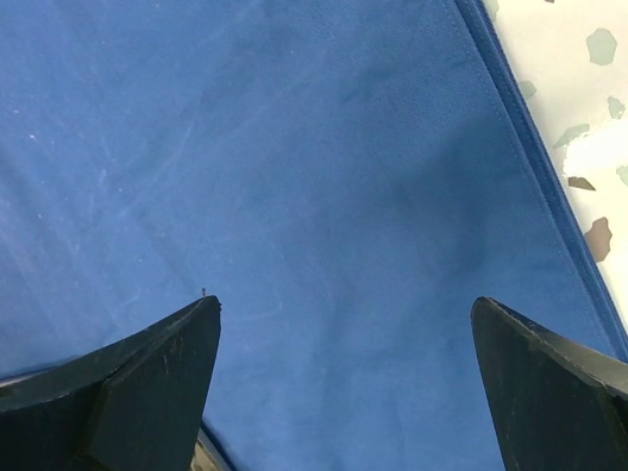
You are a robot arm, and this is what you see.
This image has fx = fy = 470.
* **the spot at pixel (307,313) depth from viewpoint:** 244 mm
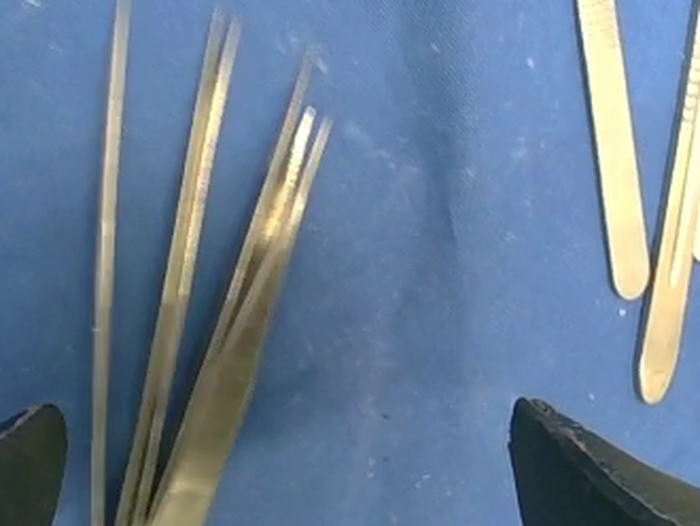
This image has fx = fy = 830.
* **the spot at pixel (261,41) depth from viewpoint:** 156 mm
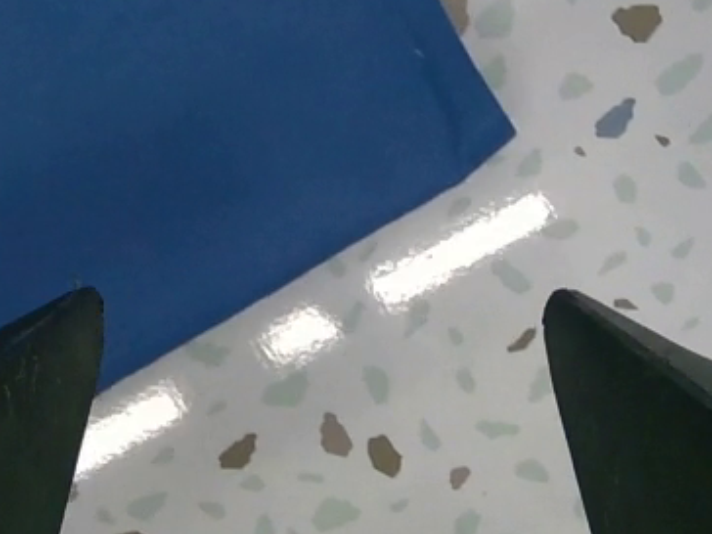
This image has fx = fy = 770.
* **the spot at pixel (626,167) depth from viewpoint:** 309 mm
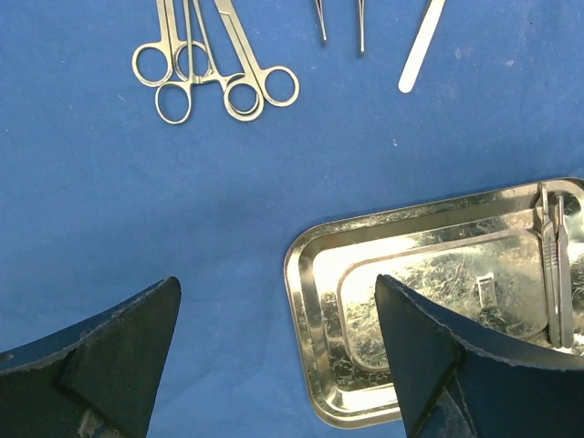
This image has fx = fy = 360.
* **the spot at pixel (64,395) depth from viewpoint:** 73 mm
